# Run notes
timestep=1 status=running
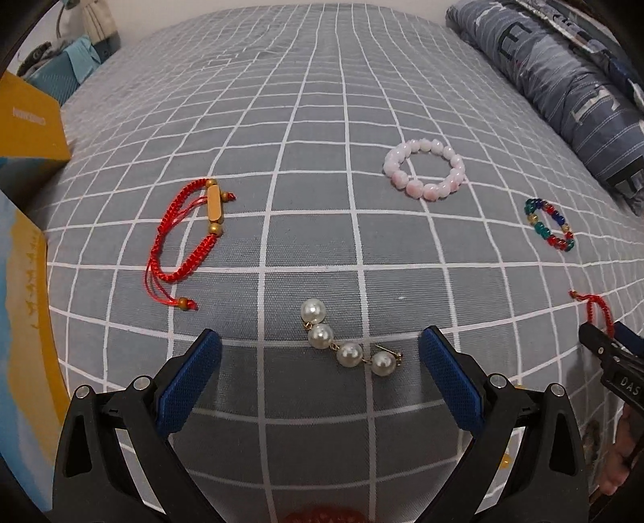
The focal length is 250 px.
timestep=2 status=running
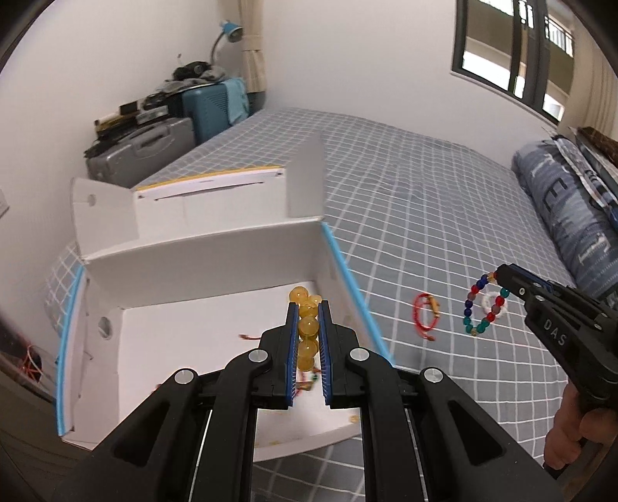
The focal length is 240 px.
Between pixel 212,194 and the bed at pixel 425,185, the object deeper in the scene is the bed at pixel 425,185.
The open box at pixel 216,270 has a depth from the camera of 29.7 centimeters.
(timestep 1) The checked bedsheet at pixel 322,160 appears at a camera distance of 16.6 centimeters.
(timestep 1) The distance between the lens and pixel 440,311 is 11.8 centimeters.
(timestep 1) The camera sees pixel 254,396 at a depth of 9.8 centimeters.
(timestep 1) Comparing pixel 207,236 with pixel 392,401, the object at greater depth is pixel 207,236.
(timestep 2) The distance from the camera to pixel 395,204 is 59.5 centimeters.
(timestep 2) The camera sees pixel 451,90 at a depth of 79.4 centimeters.
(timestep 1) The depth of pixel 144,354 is 10.1 centimeters.
